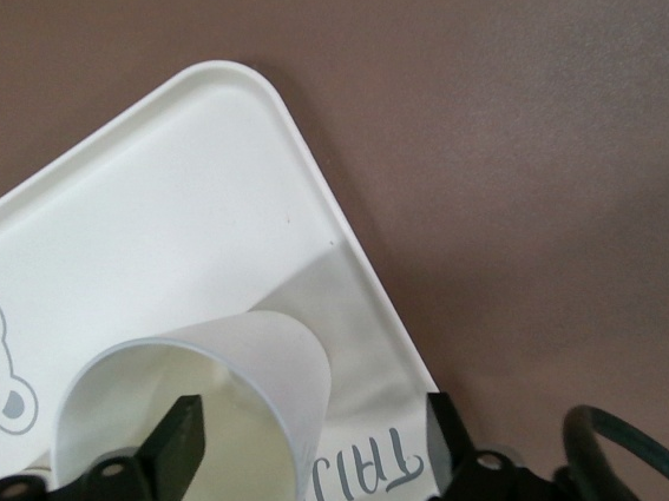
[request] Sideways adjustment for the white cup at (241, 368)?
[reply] Taken left-right from the claw, the white cup at (241, 368) is located 0.7 inches left.
